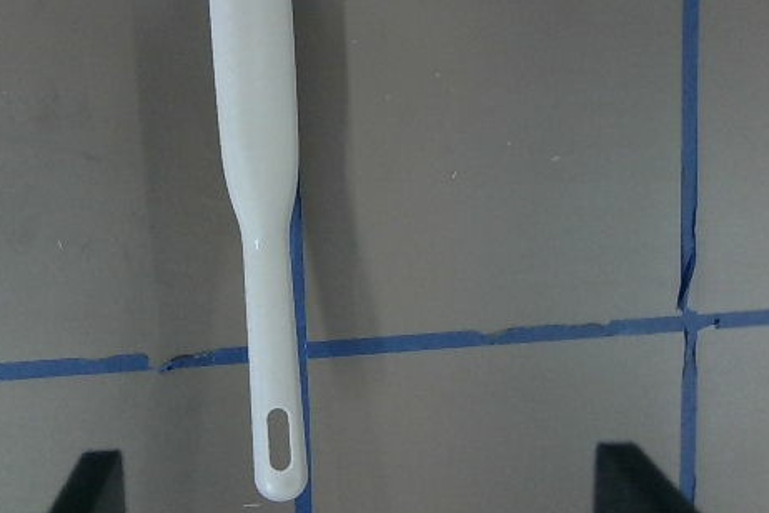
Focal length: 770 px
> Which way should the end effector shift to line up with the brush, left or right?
left
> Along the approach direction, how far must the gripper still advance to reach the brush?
~21.5 centimeters
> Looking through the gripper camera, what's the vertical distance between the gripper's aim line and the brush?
up by 3.1 centimeters
